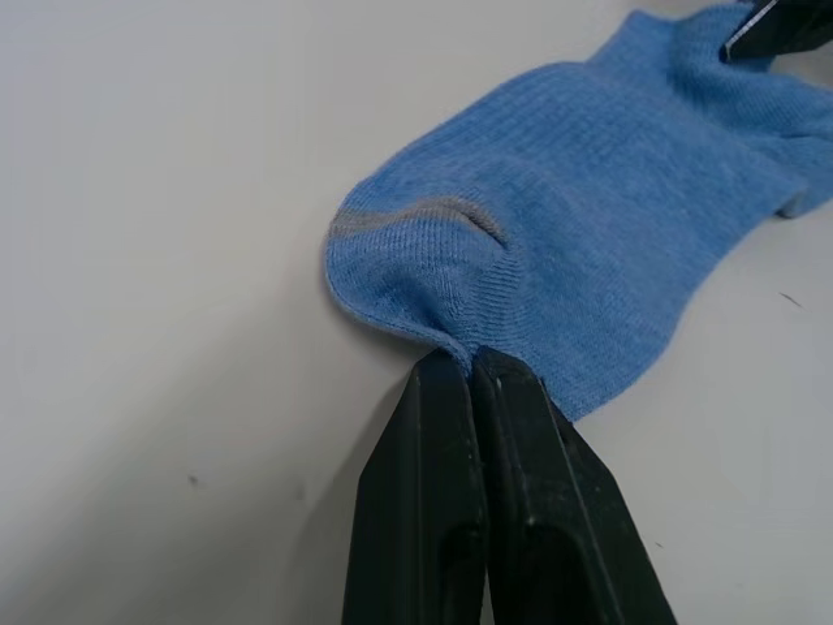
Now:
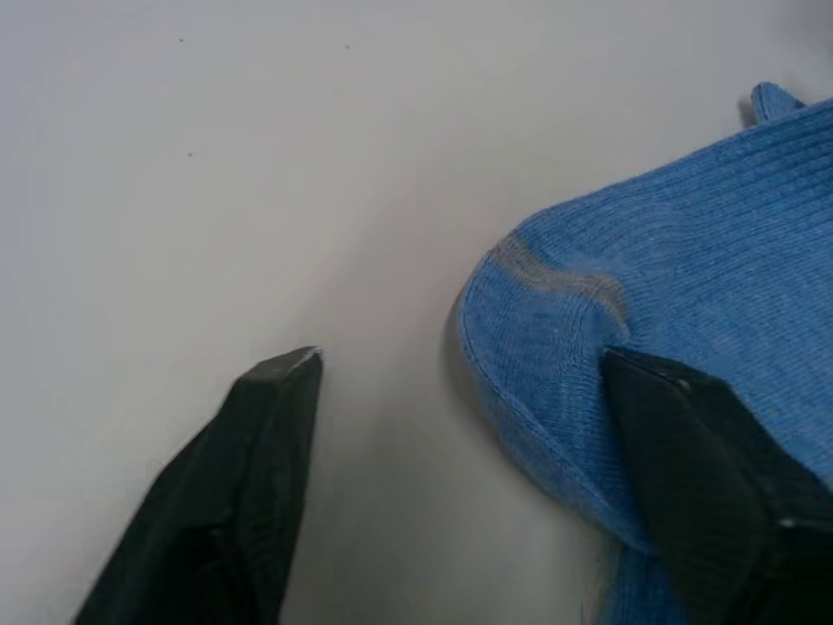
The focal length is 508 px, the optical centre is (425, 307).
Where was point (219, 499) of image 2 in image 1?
on the gripper
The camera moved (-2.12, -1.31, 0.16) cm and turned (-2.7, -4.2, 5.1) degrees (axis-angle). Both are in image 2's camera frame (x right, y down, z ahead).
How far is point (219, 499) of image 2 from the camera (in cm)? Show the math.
In image 1: it moves with the camera, so can't triangulate
Estimated depth ≈ 5.7 cm
